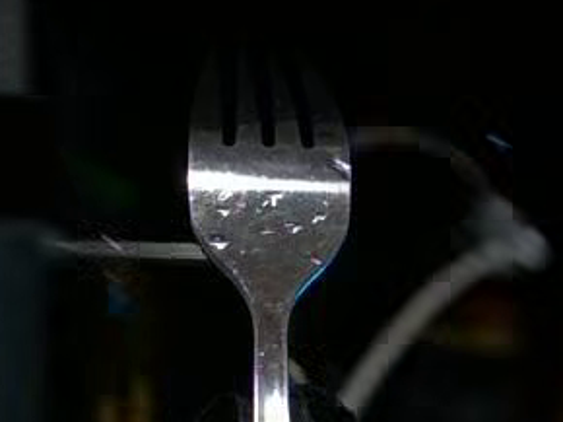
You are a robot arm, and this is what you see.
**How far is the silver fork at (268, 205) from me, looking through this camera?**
4.8 inches from the camera.

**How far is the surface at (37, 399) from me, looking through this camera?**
15.8 inches from the camera.

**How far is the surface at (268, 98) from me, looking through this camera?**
5.3 inches from the camera.

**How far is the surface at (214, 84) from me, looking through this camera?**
5.4 inches from the camera.

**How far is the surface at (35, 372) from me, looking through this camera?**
15.5 inches from the camera.

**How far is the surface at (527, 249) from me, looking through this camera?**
22.8 inches from the camera.

